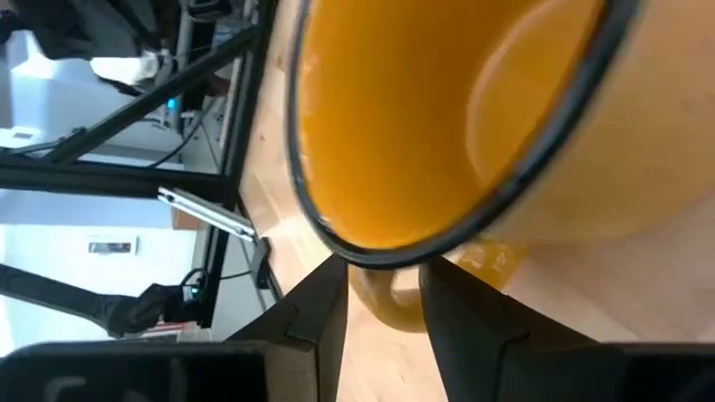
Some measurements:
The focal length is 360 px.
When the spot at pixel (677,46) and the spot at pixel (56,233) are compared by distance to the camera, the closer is the spot at pixel (677,46).
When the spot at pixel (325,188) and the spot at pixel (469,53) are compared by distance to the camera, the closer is the spot at pixel (325,188).
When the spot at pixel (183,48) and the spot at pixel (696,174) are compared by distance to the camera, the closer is the spot at pixel (696,174).
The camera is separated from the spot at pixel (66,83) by 428.9cm.
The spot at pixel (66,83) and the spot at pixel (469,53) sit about 558.5cm from each other.
